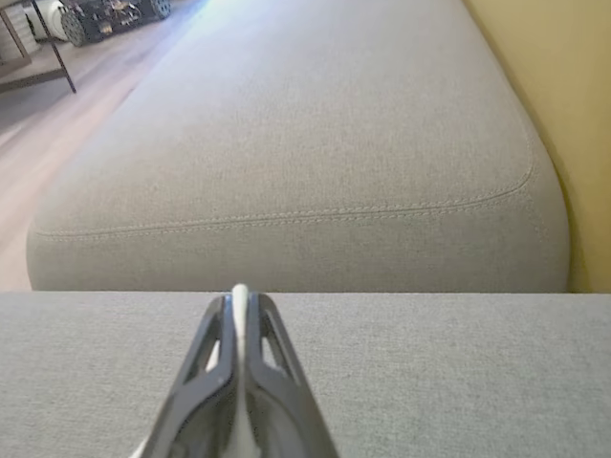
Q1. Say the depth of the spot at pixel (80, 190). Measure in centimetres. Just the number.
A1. 50.5

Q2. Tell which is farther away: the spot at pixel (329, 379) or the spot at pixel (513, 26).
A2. spot at pixel (513, 26)

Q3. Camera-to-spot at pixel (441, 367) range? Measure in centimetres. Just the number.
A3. 22.9

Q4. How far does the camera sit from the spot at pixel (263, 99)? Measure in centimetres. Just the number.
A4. 56.7

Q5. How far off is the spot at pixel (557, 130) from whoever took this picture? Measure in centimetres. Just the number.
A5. 48.6

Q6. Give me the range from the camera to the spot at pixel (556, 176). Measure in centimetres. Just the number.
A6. 45.0

